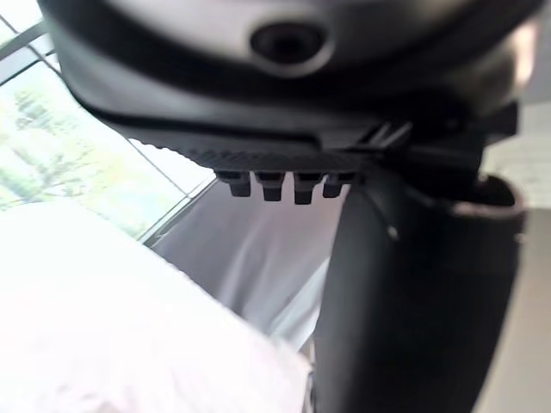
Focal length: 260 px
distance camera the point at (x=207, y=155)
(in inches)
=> Around 2.6 in.
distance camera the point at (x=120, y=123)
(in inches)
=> Around 2.2 in.
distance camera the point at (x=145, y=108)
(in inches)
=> Around 2.1 in.
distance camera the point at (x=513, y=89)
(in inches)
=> Around 1.9 in.
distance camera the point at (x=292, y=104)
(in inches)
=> Around 2.0 in.
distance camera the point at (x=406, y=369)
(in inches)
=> Around 2.1 in.
